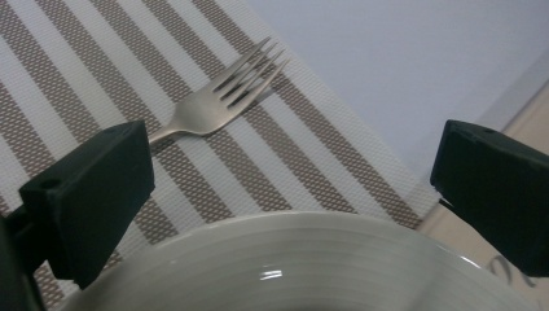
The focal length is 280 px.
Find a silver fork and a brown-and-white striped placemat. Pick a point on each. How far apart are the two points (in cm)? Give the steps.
Silver fork: at (216, 104), depth ≈ 13.9 cm
Brown-and-white striped placemat: at (104, 60), depth ≈ 14.0 cm
Offset in the image plane ≈ 6.1 cm
Depth offset = 14.0 − 13.9 = 0.1 cm
Straight-line distance = √(offset in the image plane² + depth offset²) = √(6.1² + 0.1²) = 6.1 cm
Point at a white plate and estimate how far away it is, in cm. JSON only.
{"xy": [289, 261], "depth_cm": 9.2}
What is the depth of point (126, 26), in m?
0.148
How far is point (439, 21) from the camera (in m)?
0.183
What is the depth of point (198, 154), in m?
0.130
